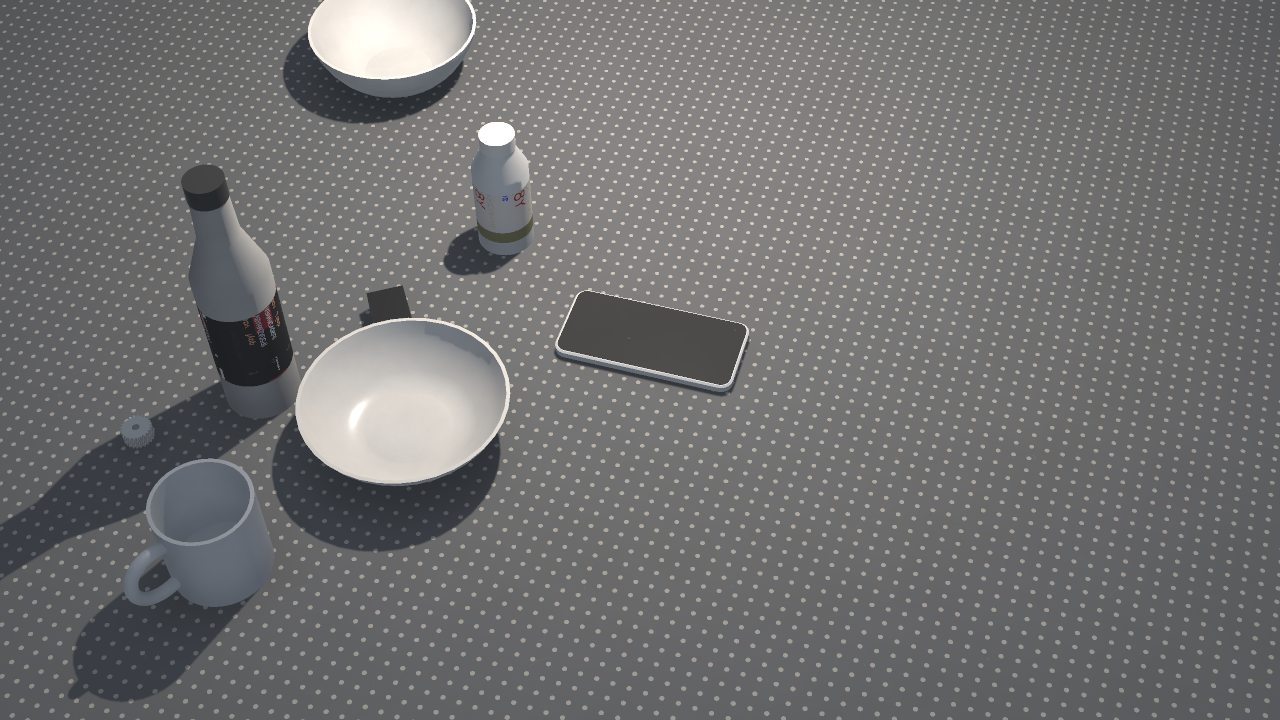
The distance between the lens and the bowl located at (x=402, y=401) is 1.29 m.
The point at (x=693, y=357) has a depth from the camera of 1.31 m.
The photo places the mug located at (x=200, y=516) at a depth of 1.20 m.
